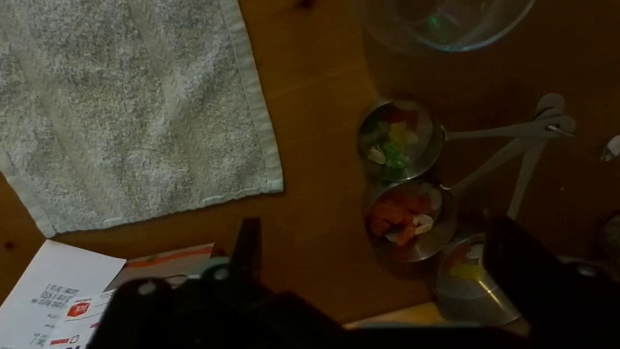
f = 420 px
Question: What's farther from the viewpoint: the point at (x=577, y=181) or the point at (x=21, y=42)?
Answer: the point at (x=577, y=181)

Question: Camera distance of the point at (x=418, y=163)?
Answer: 323 millimetres

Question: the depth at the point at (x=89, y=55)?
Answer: 305 millimetres

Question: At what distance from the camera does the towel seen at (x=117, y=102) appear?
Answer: 319 millimetres

